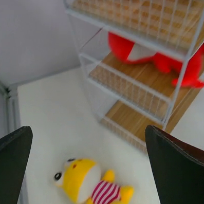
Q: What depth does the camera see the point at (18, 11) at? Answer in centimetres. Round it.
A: 56
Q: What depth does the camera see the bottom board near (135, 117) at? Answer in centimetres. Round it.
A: 63
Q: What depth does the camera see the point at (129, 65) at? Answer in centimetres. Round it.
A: 44
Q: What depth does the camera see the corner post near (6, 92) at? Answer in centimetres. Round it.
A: 78
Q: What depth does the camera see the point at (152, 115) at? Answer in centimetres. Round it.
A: 38
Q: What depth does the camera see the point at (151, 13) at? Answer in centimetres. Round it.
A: 27
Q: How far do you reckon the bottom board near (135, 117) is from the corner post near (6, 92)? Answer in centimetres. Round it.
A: 51
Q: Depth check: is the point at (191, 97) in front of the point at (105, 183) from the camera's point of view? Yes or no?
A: no
